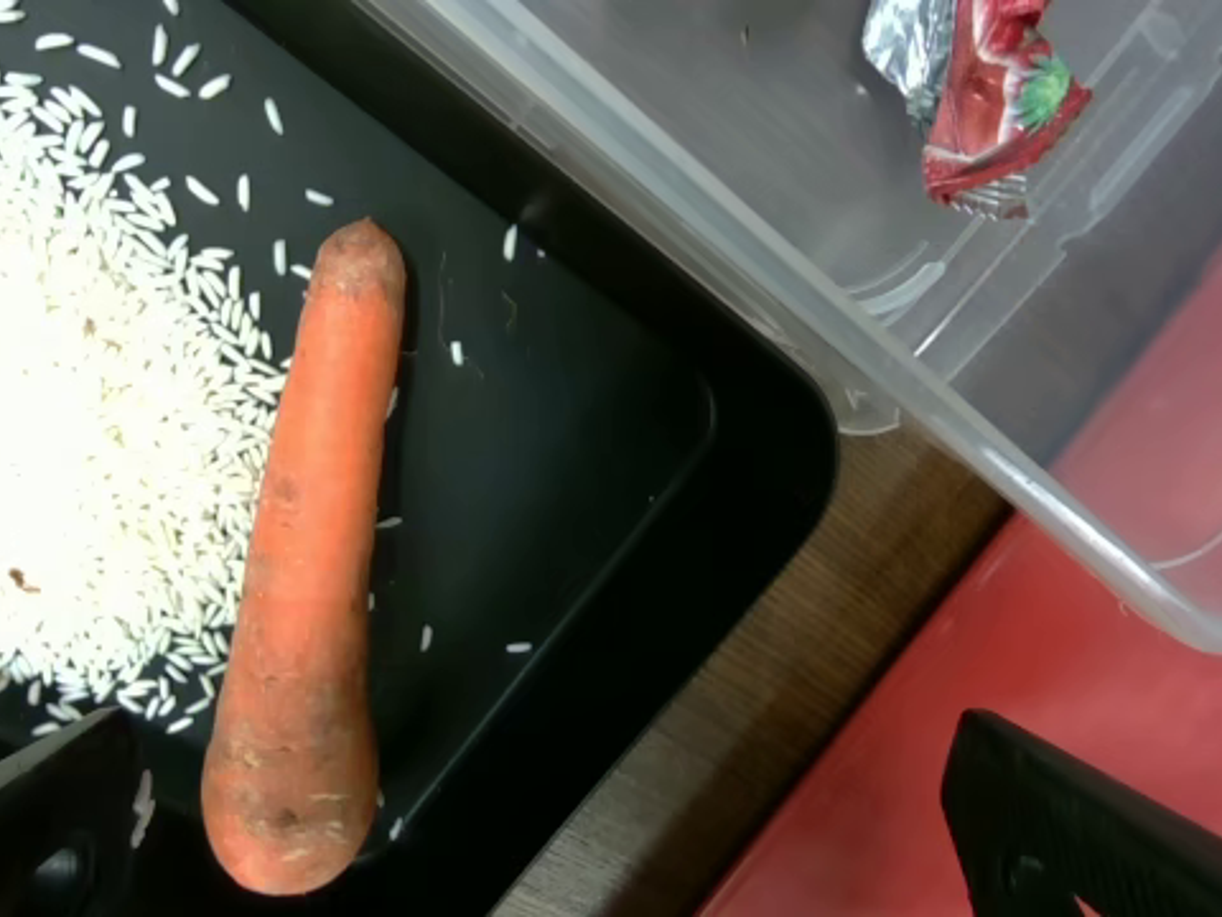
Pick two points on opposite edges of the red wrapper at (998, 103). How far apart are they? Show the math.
Actual size ≈ 2.4 cm
Endpoints: (942, 92), (1074, 119)
Apparent size = √((1074 − 942)² + (119 − 92)²) = 135 px
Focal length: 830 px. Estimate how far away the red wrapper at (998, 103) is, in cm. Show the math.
Depth = focal length × actual size ÷ apparent size = 830 × 2.4 ÷ 135 = 14.8 cm
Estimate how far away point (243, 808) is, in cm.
17.1
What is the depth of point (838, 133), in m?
0.183
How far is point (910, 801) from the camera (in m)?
0.256
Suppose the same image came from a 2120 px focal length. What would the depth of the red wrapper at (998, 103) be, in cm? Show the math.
Depth = focal length × actual size ÷ apparent size = 2120 × 2.4 ÷ 135 = 37.7 cm
